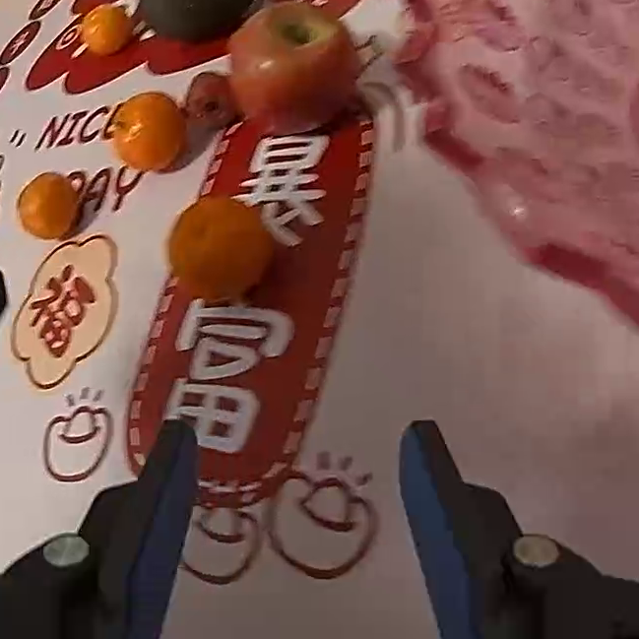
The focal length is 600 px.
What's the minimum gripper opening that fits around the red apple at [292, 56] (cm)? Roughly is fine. About 6 centimeters, judging by the image.
